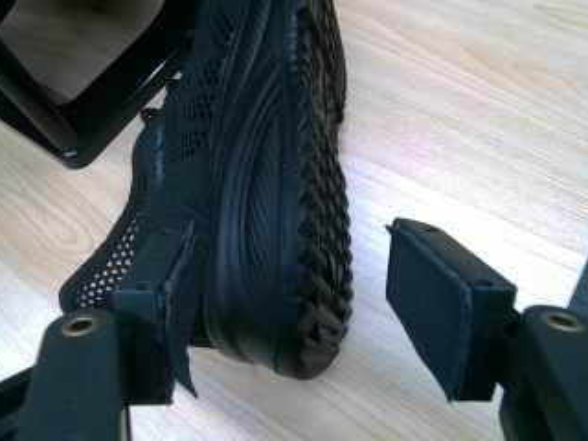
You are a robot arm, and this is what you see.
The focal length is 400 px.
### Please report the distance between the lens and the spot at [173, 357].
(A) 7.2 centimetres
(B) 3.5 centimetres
A

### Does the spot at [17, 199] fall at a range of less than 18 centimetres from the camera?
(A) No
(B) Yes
A

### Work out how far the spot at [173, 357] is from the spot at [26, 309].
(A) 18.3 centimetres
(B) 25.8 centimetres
A

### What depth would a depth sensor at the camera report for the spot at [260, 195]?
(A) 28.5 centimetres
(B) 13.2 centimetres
B

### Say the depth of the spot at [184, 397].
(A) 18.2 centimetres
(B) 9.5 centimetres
A

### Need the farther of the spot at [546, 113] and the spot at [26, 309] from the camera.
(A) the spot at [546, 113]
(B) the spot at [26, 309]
A

